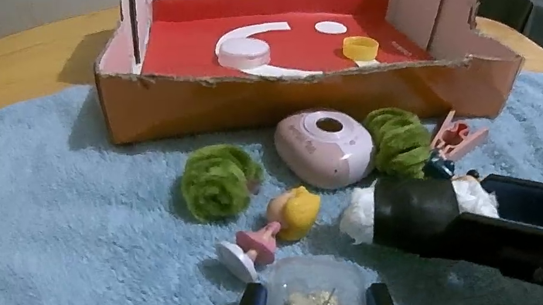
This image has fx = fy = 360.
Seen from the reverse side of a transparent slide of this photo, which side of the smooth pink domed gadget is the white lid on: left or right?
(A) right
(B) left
A
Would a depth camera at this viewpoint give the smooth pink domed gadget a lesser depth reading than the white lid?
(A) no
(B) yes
B
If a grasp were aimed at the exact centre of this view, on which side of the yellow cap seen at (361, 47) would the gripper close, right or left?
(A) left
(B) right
A
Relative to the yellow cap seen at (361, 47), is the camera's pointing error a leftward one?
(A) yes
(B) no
A
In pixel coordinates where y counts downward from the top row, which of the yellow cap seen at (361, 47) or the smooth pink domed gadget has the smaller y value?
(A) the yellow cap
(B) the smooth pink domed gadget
A
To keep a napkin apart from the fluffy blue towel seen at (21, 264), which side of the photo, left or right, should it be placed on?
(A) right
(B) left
A
